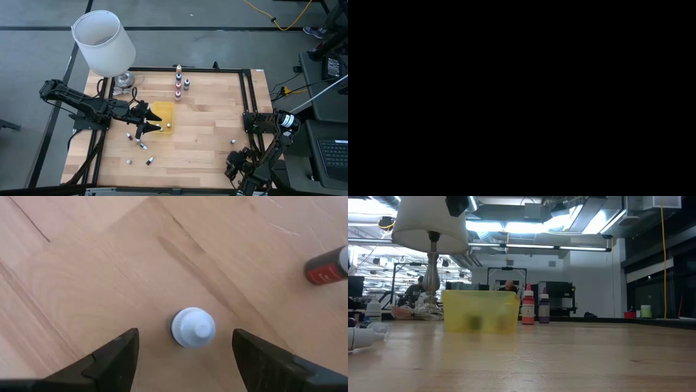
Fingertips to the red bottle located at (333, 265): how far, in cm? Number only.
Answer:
9
